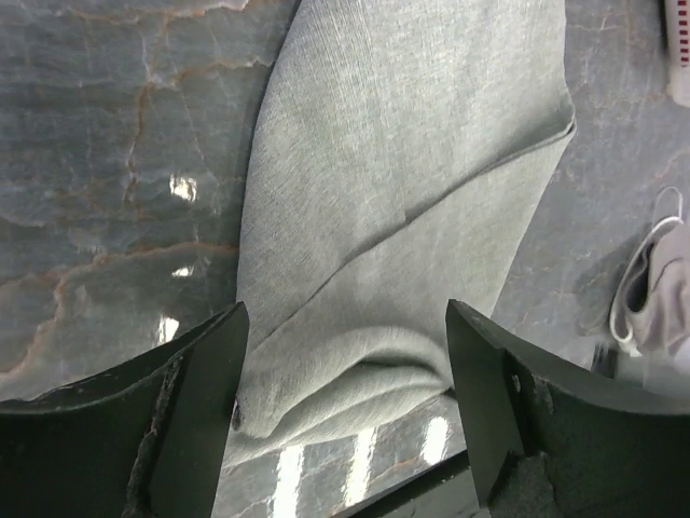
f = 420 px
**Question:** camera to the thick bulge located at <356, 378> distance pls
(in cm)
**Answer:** 21.7

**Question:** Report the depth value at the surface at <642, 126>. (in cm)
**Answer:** 45.0

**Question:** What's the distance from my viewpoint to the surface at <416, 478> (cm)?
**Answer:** 33.9

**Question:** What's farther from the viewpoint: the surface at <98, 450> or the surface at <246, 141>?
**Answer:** surface at <246, 141>

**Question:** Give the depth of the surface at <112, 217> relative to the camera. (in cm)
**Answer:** 15.2

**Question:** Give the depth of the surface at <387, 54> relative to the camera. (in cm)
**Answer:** 20.3

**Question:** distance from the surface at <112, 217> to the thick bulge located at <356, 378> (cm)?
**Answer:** 13.4

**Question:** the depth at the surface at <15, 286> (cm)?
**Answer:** 13.8

